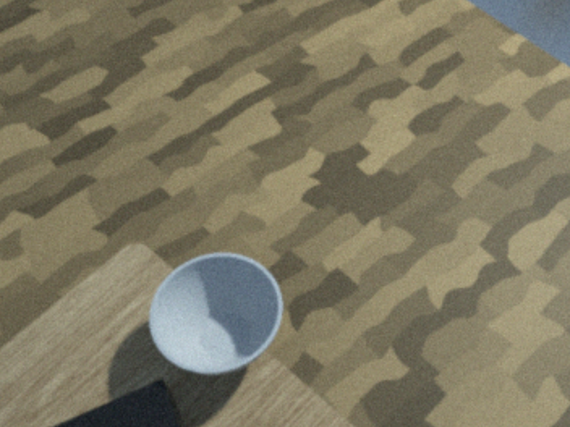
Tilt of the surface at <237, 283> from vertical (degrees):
32 deg
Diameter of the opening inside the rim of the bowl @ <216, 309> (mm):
83 mm
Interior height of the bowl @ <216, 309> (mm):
41 mm
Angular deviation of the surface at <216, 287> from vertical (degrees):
34 deg
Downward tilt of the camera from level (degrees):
55 deg
